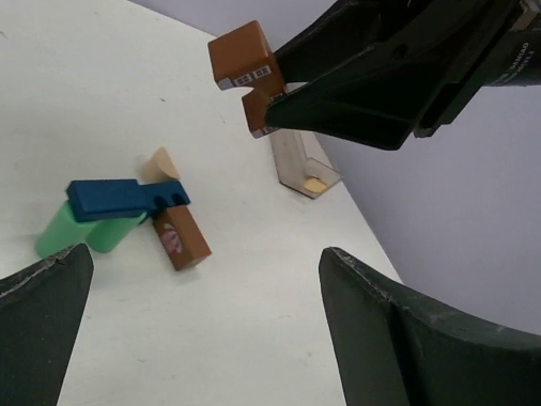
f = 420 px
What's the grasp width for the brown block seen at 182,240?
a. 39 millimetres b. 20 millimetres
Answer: a.
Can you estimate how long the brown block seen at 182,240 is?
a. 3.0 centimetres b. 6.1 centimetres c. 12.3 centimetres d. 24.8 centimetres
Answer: b.
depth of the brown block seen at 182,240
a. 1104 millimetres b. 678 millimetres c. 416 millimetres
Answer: c.
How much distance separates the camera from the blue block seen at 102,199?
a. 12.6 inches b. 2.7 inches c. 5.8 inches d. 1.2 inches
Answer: a.
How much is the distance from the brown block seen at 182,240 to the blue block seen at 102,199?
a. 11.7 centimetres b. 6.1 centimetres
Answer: a.
